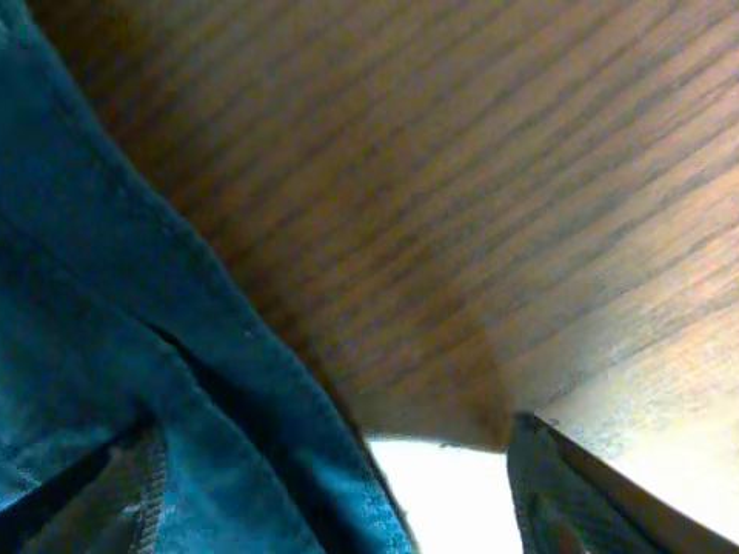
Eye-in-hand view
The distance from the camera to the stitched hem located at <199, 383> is 8.7 cm.
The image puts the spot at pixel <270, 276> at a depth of 8.9 cm.
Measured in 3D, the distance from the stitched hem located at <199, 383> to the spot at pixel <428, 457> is 4.7 cm.
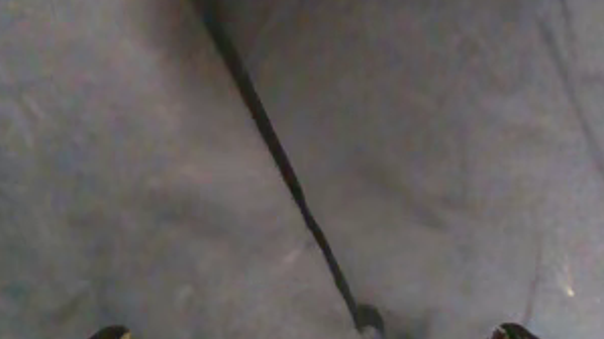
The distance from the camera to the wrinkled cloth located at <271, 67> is 20.3 cm.
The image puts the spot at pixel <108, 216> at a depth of 20.2 cm.
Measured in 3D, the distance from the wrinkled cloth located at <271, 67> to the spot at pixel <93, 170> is 6.2 cm.
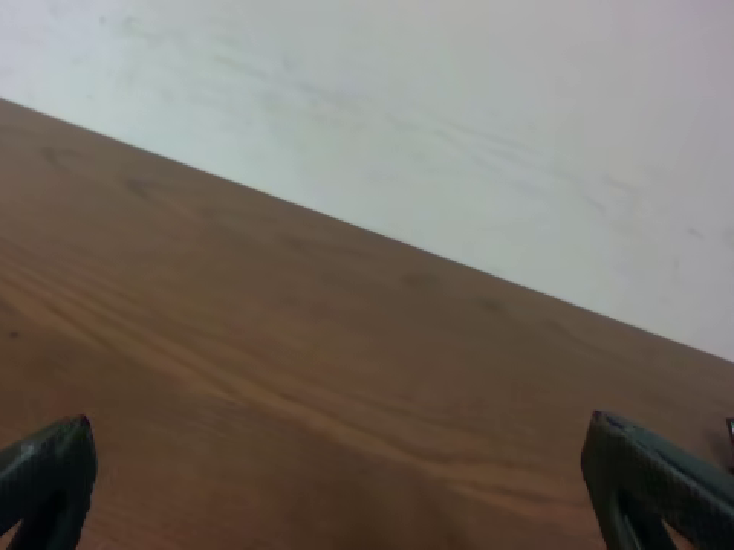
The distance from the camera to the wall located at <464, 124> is 55.8 cm.
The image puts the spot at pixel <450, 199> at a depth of 59.5 cm.
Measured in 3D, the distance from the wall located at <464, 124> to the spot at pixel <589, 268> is 22.7 cm.
